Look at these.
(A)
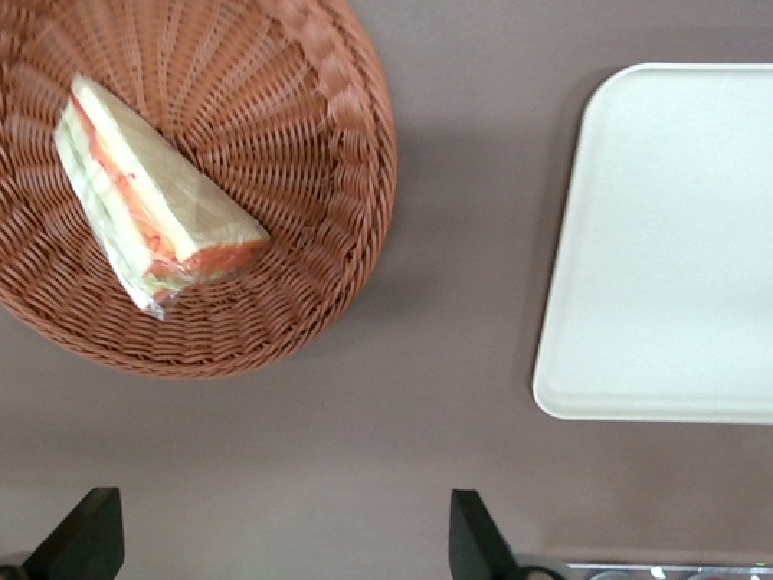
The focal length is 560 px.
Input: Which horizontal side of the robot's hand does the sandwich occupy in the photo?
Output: left
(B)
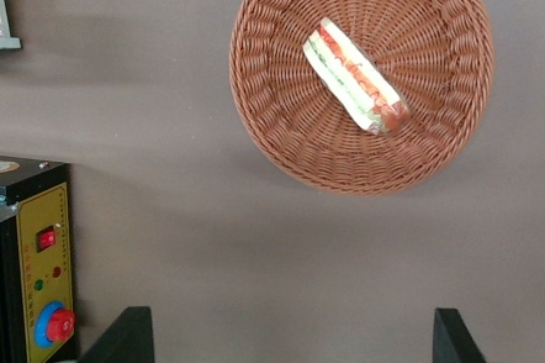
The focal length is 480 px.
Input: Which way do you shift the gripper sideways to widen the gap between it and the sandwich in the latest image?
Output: left
